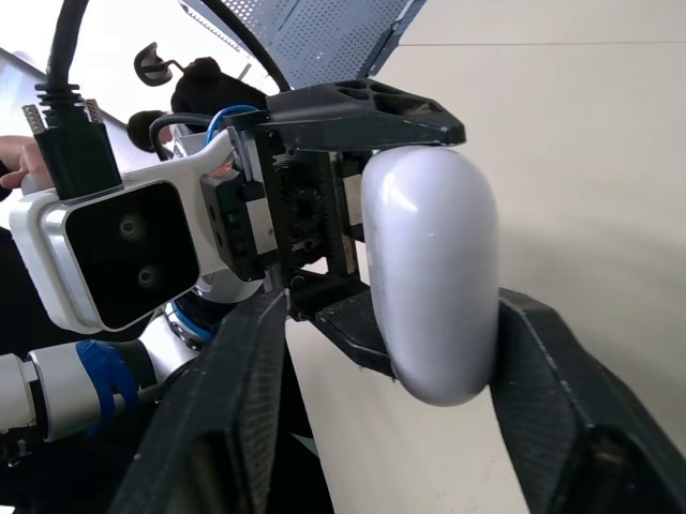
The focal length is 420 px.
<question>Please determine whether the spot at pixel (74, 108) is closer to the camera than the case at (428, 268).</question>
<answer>No</answer>
